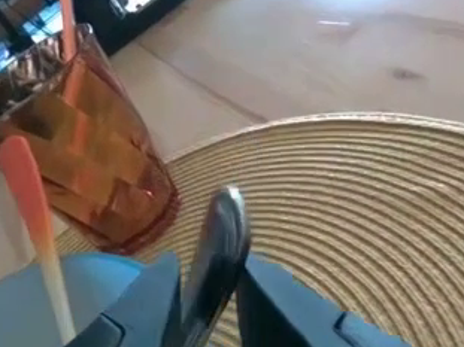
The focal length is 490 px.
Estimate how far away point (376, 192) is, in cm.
22.3
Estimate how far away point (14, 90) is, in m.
0.282
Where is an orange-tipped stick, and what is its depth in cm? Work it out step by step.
Location: (15, 158)
Opposite edges: (8, 137), (71, 312)
Span in pixels = sqrt((71 - 8)^2 + (312 - 137)^2) = 186 px
Physical span ≈ 7.4 cm
Depth = focal length * physical span / span in pixels = 490 * 7.4 / 186 = 19.5 cm
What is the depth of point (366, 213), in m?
0.218
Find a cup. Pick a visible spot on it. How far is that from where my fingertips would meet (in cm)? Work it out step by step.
Where the fingertips would meet: pixel (216, 278), depth ≈ 10.9 cm
Cup: pixel (55, 100), depth ≈ 22.2 cm
Forward = object depth - fingertip depth = 22.2 - 10.9 = 11.3 cm
Right of the fingertips ≈ -6.2 cm
Down from the fingertips ≈ -6.2 cm
Straight-line distance = sqrt(forward^2 + right^2 + down^2) = sqrt(11.3^2 + (-6.2)^2 + (-6.2)^2) = 14.3 cm
